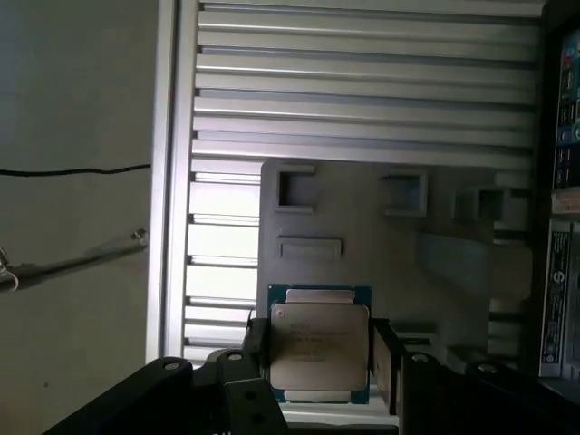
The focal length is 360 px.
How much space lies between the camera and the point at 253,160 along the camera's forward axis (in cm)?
33.7

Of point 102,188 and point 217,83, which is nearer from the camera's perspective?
point 217,83

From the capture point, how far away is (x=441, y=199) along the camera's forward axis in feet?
1.084

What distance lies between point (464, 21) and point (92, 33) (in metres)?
1.258

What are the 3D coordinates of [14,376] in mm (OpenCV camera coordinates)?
(-955, 535, 1227)

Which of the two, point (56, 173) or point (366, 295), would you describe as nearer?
point (366, 295)

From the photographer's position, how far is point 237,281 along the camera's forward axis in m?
0.342

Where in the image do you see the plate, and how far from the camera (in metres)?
(381, 245), 0.332 metres

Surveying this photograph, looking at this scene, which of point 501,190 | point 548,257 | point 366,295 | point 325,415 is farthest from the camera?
point 325,415

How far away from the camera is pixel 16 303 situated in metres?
1.201

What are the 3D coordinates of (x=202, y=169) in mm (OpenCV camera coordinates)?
(-83, -50, 339)

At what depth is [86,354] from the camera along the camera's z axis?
1.214 metres

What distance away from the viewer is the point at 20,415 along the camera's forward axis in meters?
1.241

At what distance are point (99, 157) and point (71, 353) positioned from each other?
0.679m

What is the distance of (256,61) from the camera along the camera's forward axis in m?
0.334

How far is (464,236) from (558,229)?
0.260ft

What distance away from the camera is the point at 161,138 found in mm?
336

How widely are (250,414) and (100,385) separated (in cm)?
141.2

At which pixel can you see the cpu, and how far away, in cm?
(319, 349), 15.5 cm
